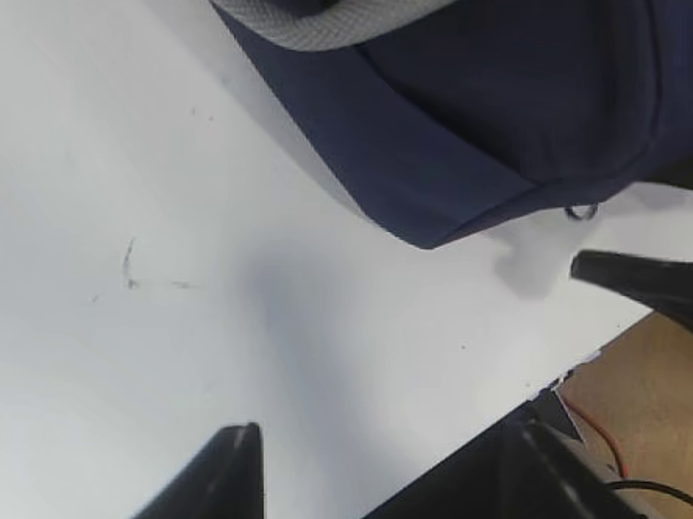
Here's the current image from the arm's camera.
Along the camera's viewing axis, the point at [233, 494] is 0.096 meters out.
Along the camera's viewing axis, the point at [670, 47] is 0.176 meters out.
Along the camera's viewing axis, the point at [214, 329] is 0.349 meters out.
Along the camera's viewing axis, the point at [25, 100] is 0.331 meters out.
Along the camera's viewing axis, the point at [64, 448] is 0.333 meters out.
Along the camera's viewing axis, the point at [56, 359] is 0.332 meters out.
